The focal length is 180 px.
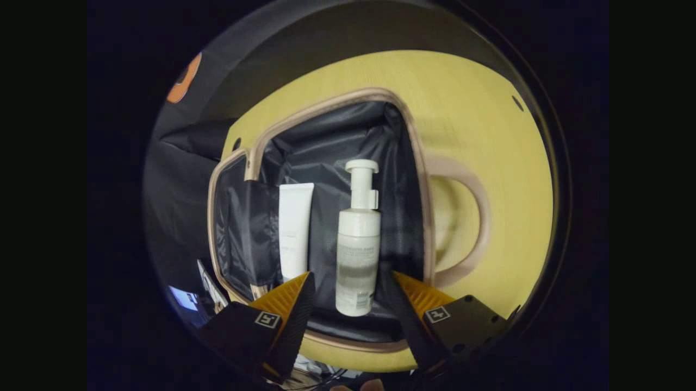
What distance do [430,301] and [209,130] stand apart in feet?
2.10

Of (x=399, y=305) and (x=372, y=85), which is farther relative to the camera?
(x=372, y=85)

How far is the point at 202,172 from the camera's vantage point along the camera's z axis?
0.47 metres

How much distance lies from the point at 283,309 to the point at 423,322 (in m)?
0.08

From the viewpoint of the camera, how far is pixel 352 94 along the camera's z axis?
0.532 ft

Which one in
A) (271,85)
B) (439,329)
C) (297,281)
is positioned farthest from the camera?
(271,85)

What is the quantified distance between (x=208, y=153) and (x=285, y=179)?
44.8 centimetres

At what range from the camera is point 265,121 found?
1.113 ft

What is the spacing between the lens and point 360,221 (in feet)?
0.48

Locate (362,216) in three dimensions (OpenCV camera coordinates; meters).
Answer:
(0.014, 0.004, 0.145)

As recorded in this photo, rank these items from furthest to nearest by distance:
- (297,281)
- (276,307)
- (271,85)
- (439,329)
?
(271,85) → (297,281) → (276,307) → (439,329)

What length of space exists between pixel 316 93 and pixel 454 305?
411 millimetres

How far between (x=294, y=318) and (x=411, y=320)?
6.5 cm

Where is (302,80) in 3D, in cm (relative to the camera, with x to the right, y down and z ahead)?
(-10.3, -35.1, 30.0)

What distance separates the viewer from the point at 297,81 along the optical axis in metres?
0.30

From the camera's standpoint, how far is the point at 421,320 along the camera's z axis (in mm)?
68

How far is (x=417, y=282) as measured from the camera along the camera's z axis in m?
0.12

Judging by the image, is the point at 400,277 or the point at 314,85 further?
the point at 314,85

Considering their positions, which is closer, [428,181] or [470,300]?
[470,300]

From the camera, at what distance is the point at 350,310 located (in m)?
0.15

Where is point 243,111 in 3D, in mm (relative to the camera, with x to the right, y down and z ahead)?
(-309, -346, 393)

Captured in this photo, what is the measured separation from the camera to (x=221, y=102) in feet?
1.00

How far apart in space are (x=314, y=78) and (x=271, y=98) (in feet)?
0.43
